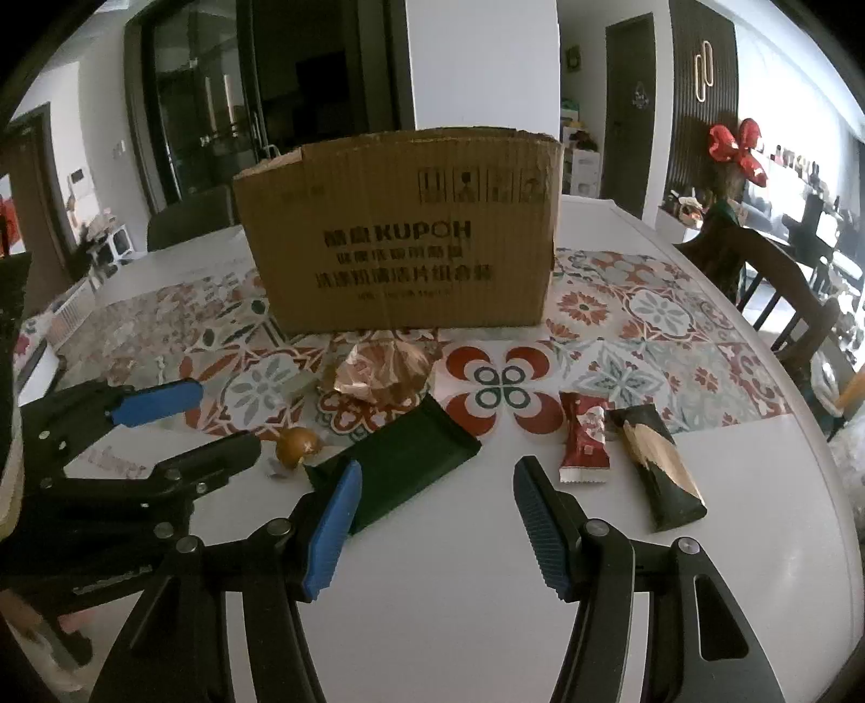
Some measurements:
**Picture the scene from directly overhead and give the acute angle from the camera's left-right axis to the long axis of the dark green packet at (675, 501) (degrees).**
79

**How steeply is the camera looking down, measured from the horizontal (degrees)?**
41

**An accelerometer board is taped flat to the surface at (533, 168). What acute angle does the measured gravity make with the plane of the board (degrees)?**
3

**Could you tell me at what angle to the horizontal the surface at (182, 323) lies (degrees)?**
0

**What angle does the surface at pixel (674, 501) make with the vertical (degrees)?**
84

